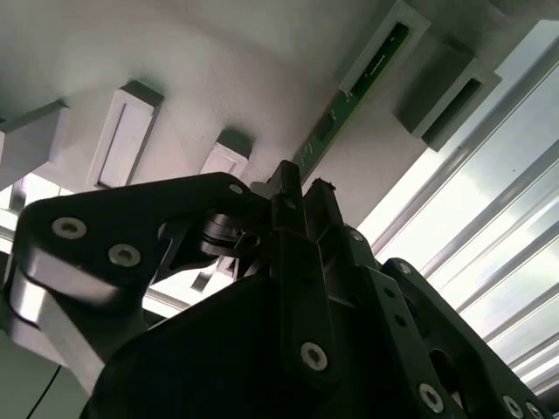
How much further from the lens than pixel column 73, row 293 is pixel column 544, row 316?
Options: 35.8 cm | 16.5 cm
16.5 cm

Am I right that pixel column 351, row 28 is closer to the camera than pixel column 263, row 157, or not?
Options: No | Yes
Yes

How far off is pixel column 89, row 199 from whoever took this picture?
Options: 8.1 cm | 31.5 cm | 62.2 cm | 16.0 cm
8.1 cm

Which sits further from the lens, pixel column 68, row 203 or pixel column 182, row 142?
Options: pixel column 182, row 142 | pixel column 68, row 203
pixel column 182, row 142

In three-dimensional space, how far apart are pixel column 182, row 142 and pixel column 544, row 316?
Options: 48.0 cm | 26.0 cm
26.0 cm

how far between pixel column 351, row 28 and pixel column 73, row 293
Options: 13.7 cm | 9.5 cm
13.7 cm

